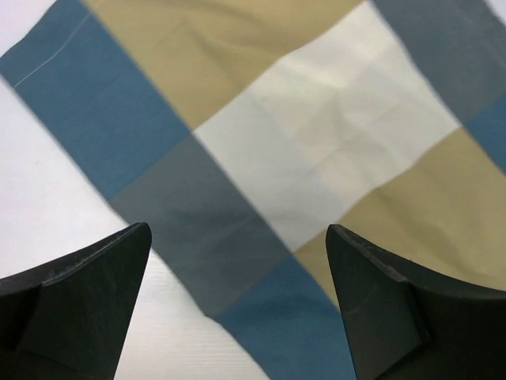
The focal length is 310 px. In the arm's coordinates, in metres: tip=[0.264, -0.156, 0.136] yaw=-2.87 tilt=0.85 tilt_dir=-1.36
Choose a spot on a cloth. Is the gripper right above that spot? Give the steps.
Cloth: at (236, 126)
Spot straight below the gripper: (233, 210)
Offset right in the picture ≈ 0.001 m
Offset up in the picture ≈ 0.071 m
Picture right, in the arm's axes = (cos(yaw), sin(yaw)) = (cos(-2.87), sin(-2.87)) = (-0.963, -0.268)
Picture up, in the arm's axes = (-sin(yaw), cos(yaw)) = (0.268, -0.963)
Move = offset right × picture right + offset up × picture up = 0.001 × (-0.963, -0.268) + 0.071 × (0.268, -0.963) = (0.018, -0.069) m
New position = tip + move = (0.264, -0.156) + (0.018, -0.069) = (0.282, -0.225) m
Length of the move = √(0.018² + (-0.069)²) = 0.071 m
Lined up (within 0.02 m)? 0.071 ≥ 0.02, so no
